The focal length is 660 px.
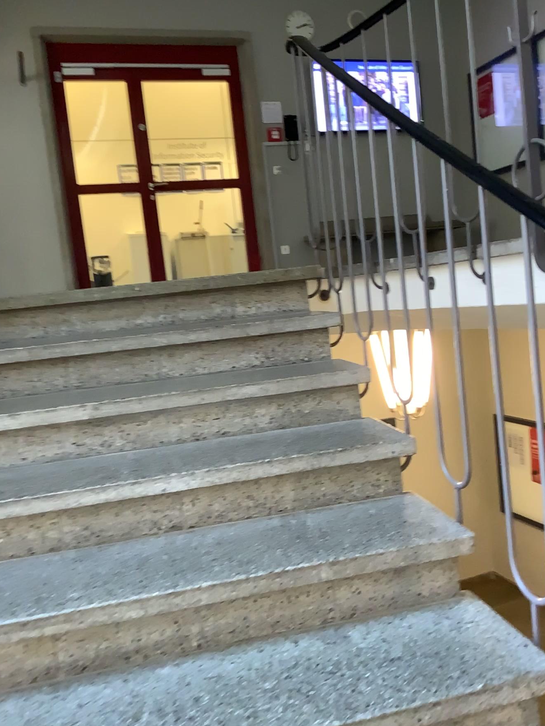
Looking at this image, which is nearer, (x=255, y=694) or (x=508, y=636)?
(x=255, y=694)

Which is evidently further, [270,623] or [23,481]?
[23,481]

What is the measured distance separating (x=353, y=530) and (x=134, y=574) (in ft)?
1.73

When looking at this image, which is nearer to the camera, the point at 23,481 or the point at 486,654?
the point at 486,654

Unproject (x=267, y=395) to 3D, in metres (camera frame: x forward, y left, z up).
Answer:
(2.02, 0.02, -0.10)

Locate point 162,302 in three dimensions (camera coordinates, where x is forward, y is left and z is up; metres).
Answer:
(2.53, 0.42, 0.23)

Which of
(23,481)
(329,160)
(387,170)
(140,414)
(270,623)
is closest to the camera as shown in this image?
(270,623)

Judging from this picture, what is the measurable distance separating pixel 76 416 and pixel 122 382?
0.22 metres

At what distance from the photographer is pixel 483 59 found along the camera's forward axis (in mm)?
2055

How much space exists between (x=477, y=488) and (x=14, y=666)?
3.53 ft

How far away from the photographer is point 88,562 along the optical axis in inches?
61.2

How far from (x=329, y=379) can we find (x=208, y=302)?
2.35 feet

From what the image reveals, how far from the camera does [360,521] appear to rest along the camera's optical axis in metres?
1.66

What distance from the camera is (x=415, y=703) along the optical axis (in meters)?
1.21

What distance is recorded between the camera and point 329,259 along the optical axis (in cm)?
254

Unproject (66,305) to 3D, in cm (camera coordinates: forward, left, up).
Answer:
(248, 78, 22)

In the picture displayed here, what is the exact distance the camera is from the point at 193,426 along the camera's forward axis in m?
2.00

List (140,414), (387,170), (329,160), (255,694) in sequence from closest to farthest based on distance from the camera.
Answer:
(255,694) → (140,414) → (387,170) → (329,160)

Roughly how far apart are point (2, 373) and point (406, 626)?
4.95 feet

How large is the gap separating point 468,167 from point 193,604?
1208 mm

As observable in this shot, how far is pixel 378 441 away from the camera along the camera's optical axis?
183 cm

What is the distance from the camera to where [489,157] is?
6.75 ft

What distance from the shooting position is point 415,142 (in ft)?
5.45
